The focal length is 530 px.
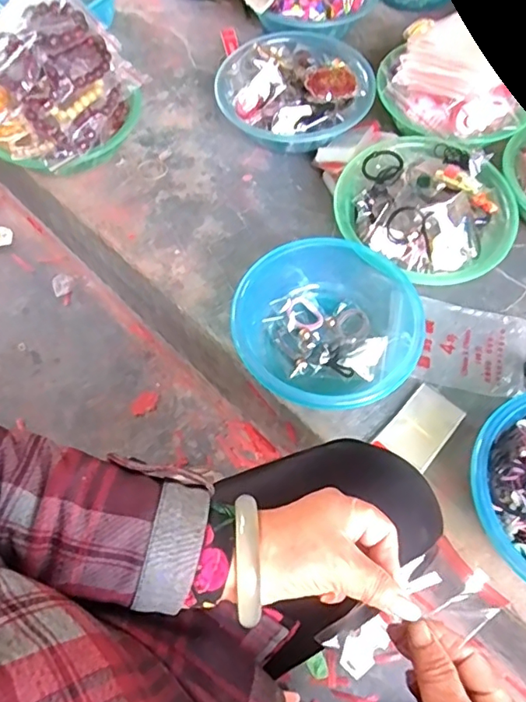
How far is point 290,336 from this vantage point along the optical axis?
0.691 metres

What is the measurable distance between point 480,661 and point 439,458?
0.334 m

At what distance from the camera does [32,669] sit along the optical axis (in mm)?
185

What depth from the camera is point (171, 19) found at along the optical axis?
998 mm

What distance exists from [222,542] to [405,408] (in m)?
0.402

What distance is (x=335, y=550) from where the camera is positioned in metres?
0.313

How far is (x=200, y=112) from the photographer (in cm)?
87.2

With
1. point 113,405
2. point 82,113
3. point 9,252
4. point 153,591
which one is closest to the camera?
point 153,591

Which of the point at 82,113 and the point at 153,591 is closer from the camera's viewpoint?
the point at 153,591

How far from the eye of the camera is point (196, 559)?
0.983 ft

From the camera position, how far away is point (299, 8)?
882 mm

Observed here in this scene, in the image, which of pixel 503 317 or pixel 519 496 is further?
pixel 503 317

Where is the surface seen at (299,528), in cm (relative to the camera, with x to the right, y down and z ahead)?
(2.1, 10.5, 31.5)

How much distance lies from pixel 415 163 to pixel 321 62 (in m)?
0.224

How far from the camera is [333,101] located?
769 millimetres

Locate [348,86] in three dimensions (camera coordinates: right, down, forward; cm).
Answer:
(12.7, -39.2, 79.4)

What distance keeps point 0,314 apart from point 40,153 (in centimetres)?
31.7

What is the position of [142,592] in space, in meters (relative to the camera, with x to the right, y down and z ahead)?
(-0.069, 0.137, 0.303)

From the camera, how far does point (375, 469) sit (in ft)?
1.548

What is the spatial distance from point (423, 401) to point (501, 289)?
215mm

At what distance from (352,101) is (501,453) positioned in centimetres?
55.6

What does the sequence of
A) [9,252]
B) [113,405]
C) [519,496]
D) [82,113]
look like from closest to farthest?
1. [519,496]
2. [82,113]
3. [113,405]
4. [9,252]

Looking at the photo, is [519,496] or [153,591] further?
[519,496]
